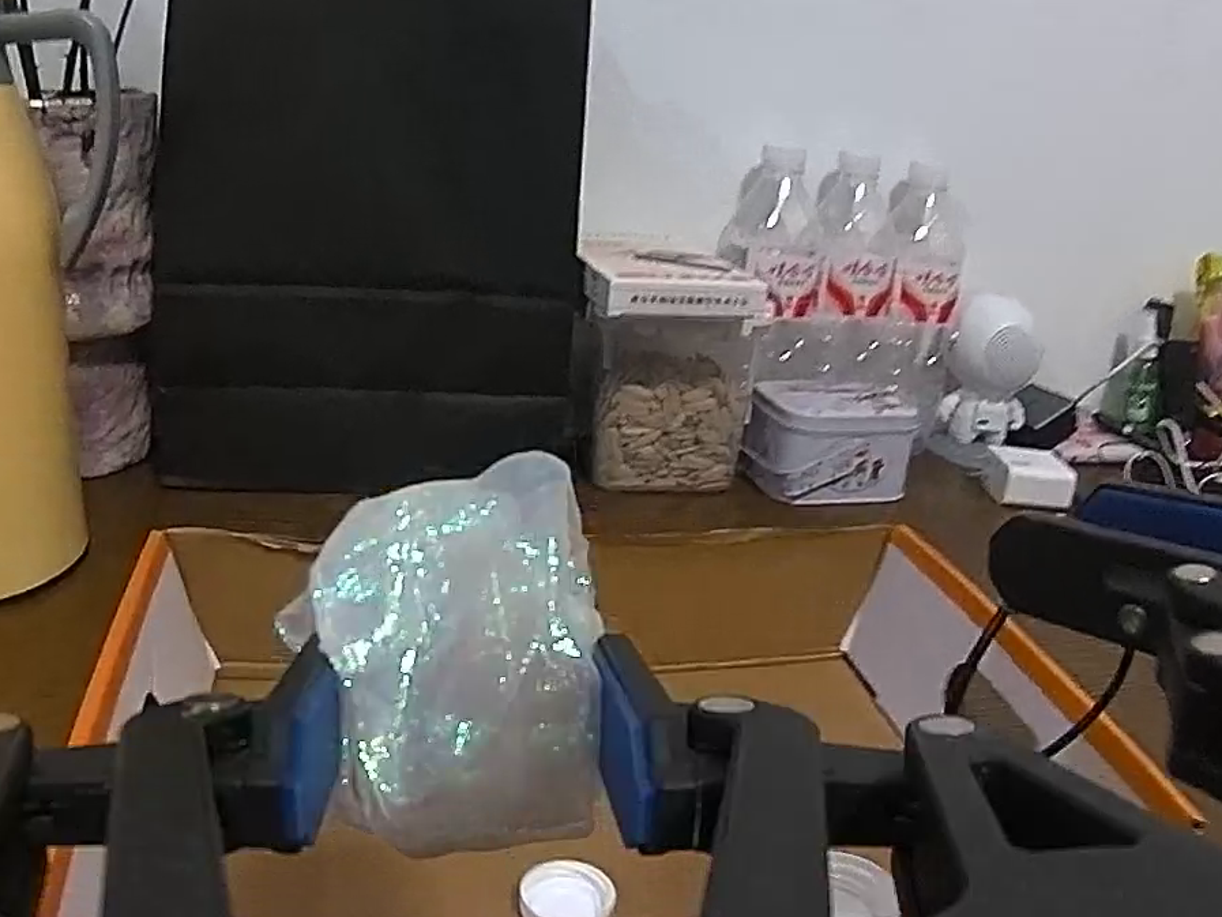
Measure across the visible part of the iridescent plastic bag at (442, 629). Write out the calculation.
Real size: about 5.7 cm
Endpoints: (414, 485), (486, 851)
Size in pixels = sqrt((486 - 414)^2 + (851 - 485)^2) = 373 px
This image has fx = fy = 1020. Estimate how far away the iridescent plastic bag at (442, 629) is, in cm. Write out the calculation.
Distance = focal length * real size / size in pixels = 1020 * 5.7 / 373 = 15.6 cm
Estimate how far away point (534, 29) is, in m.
0.547
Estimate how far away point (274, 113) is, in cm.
55.8
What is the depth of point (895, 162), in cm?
70.3
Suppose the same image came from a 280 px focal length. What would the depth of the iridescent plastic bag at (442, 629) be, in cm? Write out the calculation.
Distance = focal length * real size / size in pixels = 280 * 5.7 / 373 = 4.3 cm
